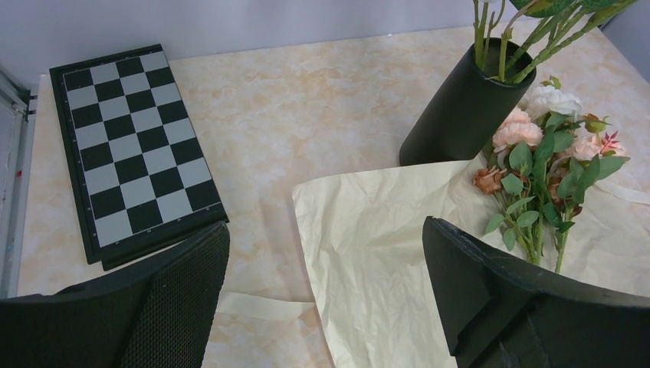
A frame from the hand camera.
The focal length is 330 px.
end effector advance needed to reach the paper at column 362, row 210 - 0.152 m
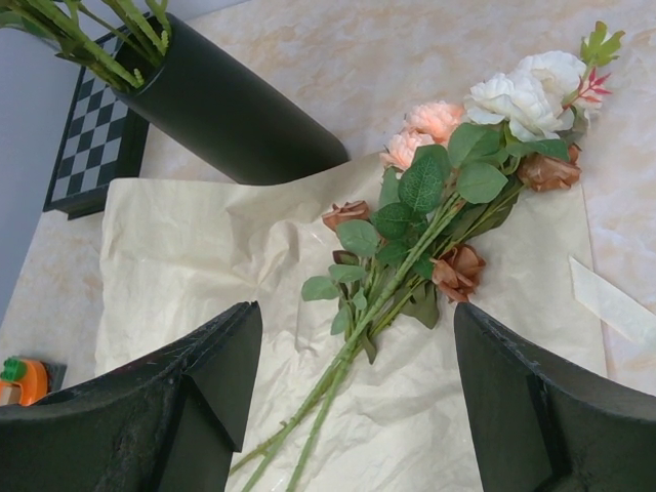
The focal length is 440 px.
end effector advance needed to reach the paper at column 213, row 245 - 0.212 m
